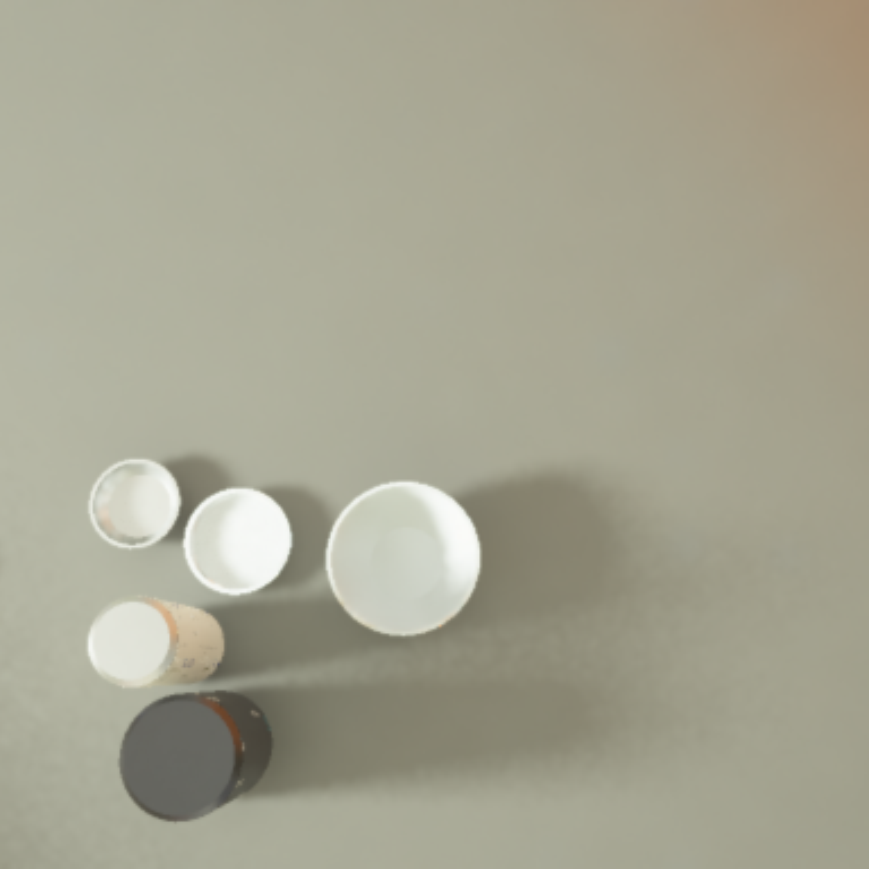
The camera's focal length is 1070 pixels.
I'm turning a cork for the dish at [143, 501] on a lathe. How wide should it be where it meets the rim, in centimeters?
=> 6.0 cm
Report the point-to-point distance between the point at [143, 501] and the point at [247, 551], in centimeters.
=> 8.5 cm
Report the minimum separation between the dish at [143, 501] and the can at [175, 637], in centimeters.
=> 4.8 cm
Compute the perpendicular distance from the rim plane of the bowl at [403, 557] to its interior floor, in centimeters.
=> 4.0 cm
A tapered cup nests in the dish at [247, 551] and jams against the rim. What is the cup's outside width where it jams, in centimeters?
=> 6.9 cm
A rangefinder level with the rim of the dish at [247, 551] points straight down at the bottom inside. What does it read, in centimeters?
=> 1.0 cm
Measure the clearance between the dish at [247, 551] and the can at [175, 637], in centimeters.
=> 1.7 cm
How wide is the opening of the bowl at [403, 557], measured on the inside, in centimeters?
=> 9.9 cm
